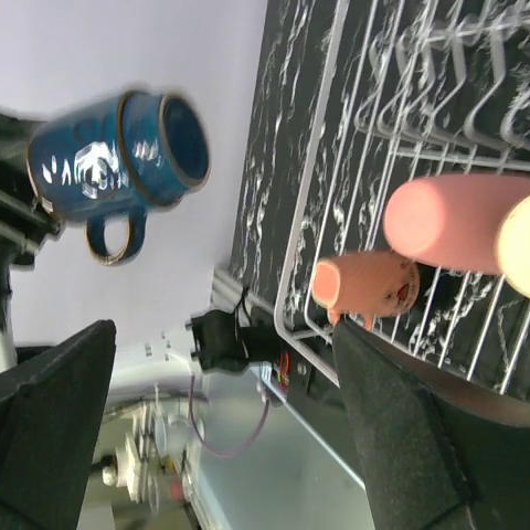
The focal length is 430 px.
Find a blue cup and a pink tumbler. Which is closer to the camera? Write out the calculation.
Blue cup: at (122, 157), depth ≈ 20.3 cm
Pink tumbler: at (443, 220), depth ≈ 27.7 cm
Comparison: 20.3 < 27.7
Answer: blue cup
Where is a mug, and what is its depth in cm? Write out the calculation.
Position in the image: (372, 284)
Endpoints: (311, 290), (419, 290)
Span in the image = 419 - 311 = 108 px
True span ≈ 10.4 cm
Distance from the camera = focal length * true span / span in the image = 430 * 10.4 / 108 = 41.4 cm
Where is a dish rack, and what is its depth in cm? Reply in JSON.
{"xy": [434, 71], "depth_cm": 44.1}
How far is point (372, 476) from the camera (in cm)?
10.8
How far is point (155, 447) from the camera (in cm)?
140.5
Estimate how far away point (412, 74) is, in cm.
46.7
